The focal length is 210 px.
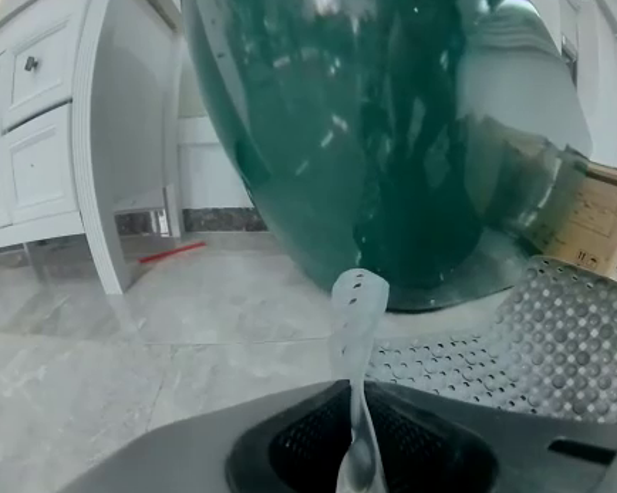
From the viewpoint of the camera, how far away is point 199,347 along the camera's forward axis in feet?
1.040

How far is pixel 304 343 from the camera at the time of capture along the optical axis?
32.6 cm

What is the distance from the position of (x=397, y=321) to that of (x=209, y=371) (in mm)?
333

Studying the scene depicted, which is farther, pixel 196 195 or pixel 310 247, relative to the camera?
pixel 196 195

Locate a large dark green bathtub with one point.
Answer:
(370, 100)

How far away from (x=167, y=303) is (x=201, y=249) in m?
0.317

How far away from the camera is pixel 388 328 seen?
0.356 meters

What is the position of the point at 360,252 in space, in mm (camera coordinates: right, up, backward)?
(82, -8, -337)

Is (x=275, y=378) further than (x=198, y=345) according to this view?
No

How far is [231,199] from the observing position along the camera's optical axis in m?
0.866

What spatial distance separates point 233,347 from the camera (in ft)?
1.045

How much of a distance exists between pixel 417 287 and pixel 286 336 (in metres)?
0.249

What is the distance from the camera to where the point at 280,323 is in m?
0.376

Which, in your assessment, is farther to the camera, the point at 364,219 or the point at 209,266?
the point at 209,266

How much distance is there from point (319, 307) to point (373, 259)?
15.9 centimetres

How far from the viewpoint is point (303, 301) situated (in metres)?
0.441

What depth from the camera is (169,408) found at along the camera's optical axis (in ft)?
0.698

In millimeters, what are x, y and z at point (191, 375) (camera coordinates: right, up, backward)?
(-175, -176, -264)
